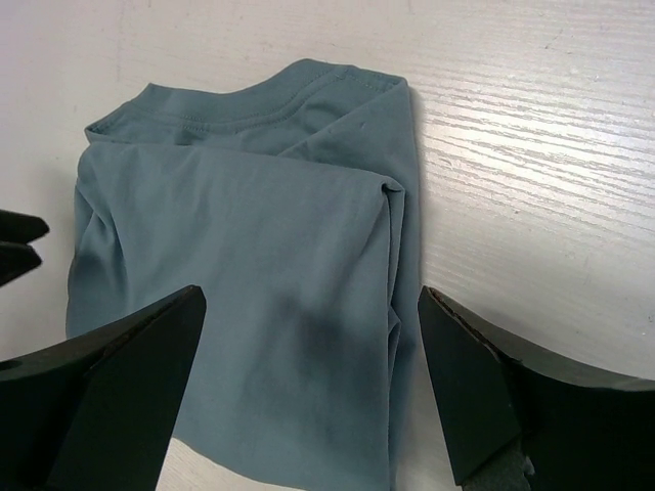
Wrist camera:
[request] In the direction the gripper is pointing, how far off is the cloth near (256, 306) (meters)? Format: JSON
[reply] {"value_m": 0.032}
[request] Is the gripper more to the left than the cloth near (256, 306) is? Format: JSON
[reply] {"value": false}
